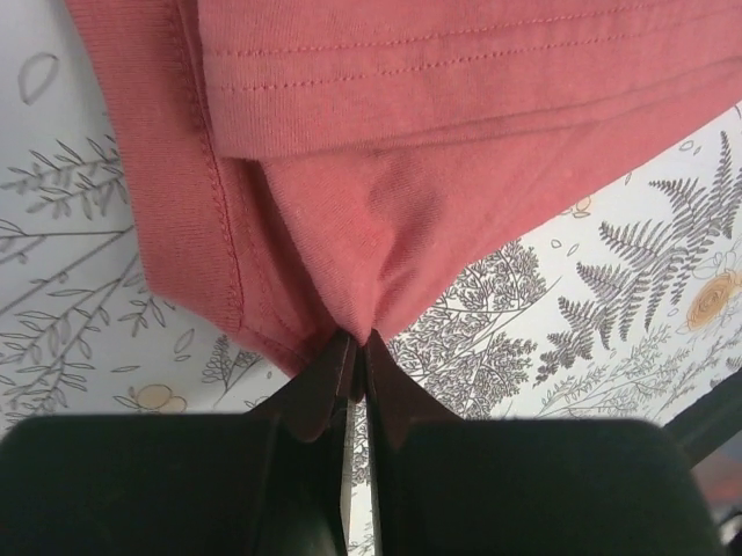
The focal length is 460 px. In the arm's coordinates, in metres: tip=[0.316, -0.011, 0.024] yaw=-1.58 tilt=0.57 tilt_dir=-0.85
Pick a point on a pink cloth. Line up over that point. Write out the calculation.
Pink cloth: pixel (415, 132)
Going straight down, the gripper lands at: (343, 318)
Gap right in the image ≈ 0.015 m
Gap up in the image ≈ 0.064 m
Image right, in the arm's axes = (cos(yaw), sin(yaw)) = (cos(-1.58), sin(-1.58)) = (-0.009, -1.000)
Image up, in the arm's axes = (-sin(yaw), cos(yaw)) = (1.000, -0.009)
Move = gap right * image right + gap up * image up = 0.015 * (-0.009, -1.000) + 0.064 * (1.000, -0.009) = (0.064, -0.016) m
Target = tip + move = (0.316, -0.011) + (0.064, -0.016) = (0.380, -0.027) m
Distance to move = sqrt(0.064^2 + (-0.016)^2) = 0.066 m
Lined up already (within 0.02 m)? 0.066 >= 0.02, so no
